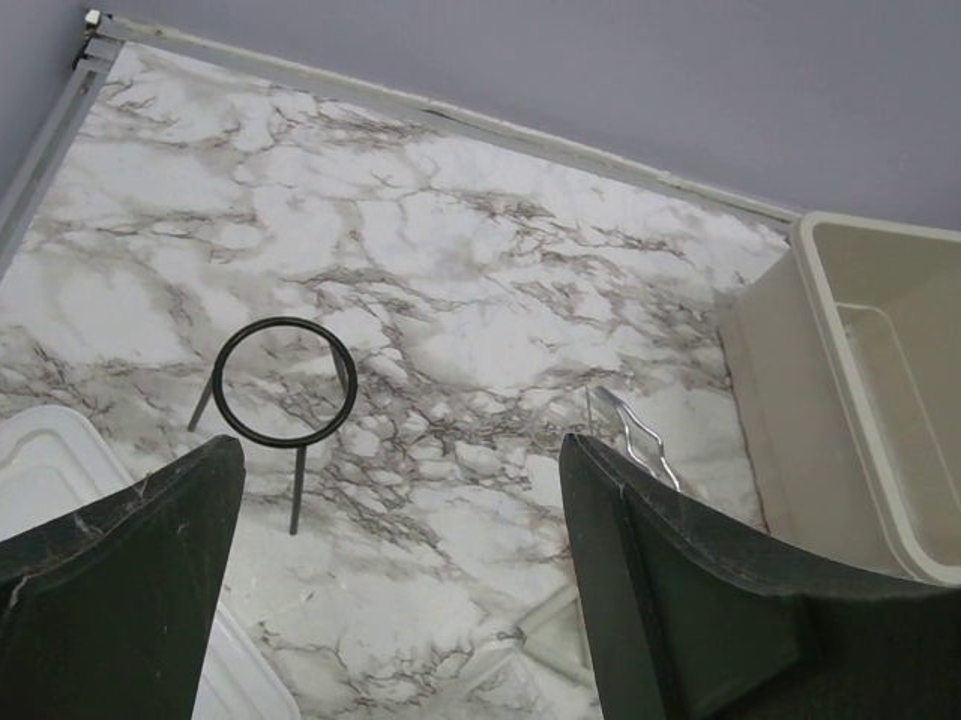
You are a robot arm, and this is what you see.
distance from camera to the white lid near <39, 465>?
(A) 758 mm (B) 1350 mm (C) 426 mm (D) 2403 mm
C
What's the horizontal offset of the white lid near <39, 465> from the tool tip in this view?
(A) left 254 mm (B) right 254 mm
A
